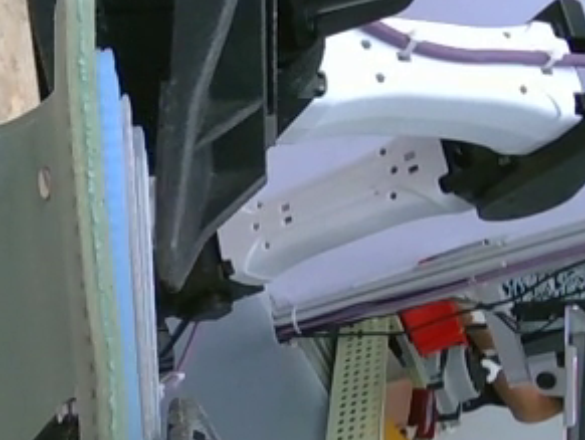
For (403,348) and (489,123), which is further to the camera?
(403,348)

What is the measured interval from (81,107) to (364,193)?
48.5cm

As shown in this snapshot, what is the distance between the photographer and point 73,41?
112mm

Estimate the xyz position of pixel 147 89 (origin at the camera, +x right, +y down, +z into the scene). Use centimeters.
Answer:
(-4.1, -3.6, 21.9)

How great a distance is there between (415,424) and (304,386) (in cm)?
22.3

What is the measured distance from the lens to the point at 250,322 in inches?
38.99

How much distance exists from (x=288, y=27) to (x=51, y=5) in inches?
5.43

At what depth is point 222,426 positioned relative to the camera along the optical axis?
842mm

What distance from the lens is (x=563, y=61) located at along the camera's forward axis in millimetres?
470

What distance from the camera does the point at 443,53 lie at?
42.5 centimetres

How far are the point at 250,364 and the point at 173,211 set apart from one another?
79.8 cm

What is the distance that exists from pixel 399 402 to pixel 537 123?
0.765m

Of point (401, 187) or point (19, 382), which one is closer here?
point (19, 382)

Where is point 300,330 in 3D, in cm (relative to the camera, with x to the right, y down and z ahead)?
(0.9, 15.0, 106.5)

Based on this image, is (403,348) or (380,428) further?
(403,348)

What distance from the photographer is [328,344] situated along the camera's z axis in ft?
3.969

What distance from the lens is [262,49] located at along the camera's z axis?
22.3 centimetres

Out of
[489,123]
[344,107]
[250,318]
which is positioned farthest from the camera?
[250,318]

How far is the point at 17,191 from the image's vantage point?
0.542 feet

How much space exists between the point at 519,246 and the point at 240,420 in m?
0.385

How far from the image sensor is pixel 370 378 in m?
1.125

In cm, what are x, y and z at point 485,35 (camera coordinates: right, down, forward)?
(10.2, -9.9, 45.0)

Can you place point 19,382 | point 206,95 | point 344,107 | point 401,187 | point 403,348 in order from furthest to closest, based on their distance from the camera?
1. point 403,348
2. point 401,187
3. point 344,107
4. point 206,95
5. point 19,382
